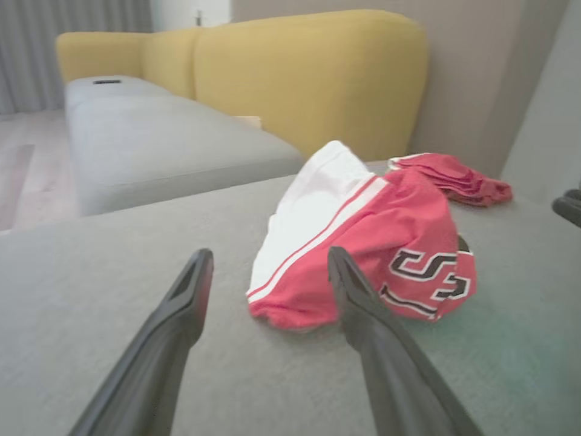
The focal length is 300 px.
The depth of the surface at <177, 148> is 71 centimetres.
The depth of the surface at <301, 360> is 22 centimetres.
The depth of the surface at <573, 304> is 31 centimetres.
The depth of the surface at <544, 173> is 91 centimetres.
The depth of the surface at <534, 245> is 40 centimetres.
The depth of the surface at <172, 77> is 181 centimetres.
